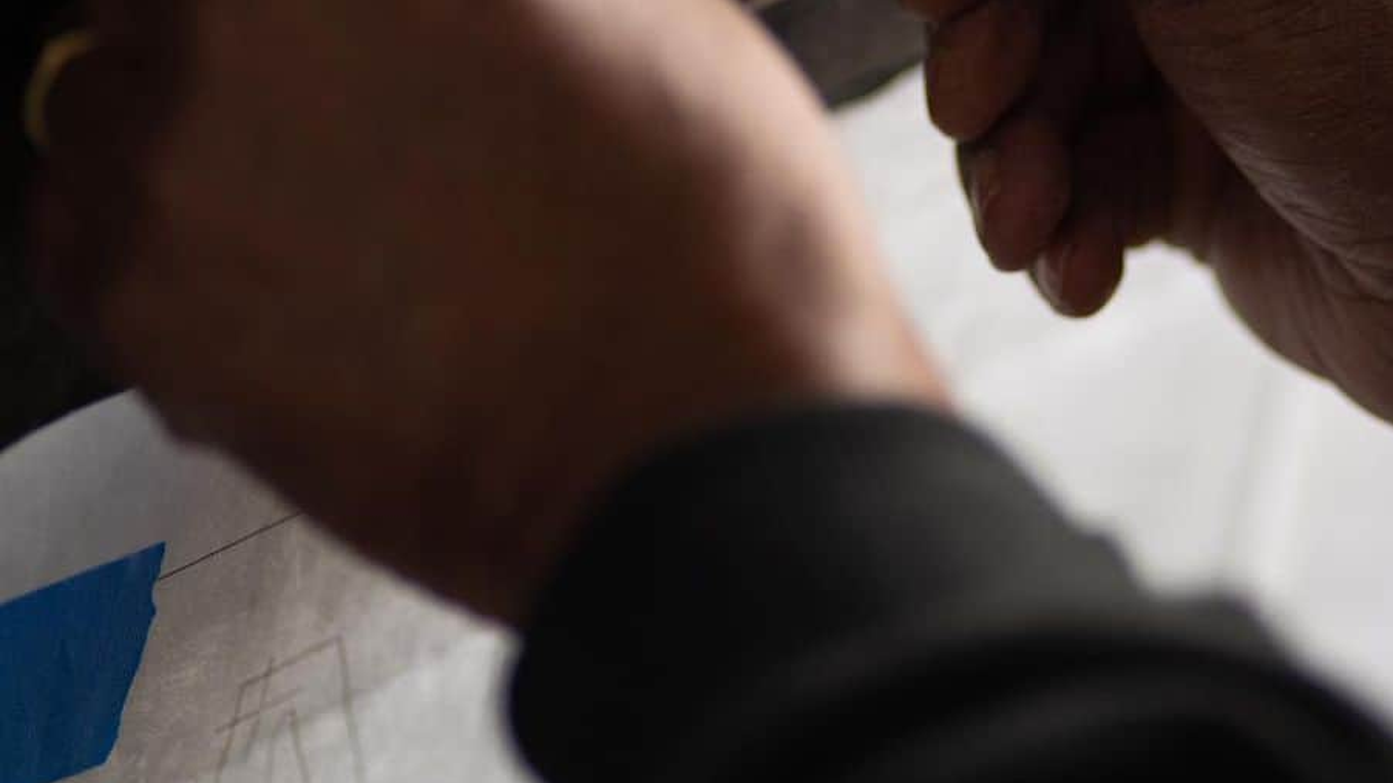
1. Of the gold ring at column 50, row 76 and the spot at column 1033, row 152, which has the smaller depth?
the gold ring at column 50, row 76
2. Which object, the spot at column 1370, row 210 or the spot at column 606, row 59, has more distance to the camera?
the spot at column 1370, row 210
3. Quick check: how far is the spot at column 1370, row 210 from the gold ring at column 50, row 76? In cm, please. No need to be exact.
24 cm
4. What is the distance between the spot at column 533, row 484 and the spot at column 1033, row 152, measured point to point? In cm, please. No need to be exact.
20 cm
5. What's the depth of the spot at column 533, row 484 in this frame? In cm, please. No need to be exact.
38 cm
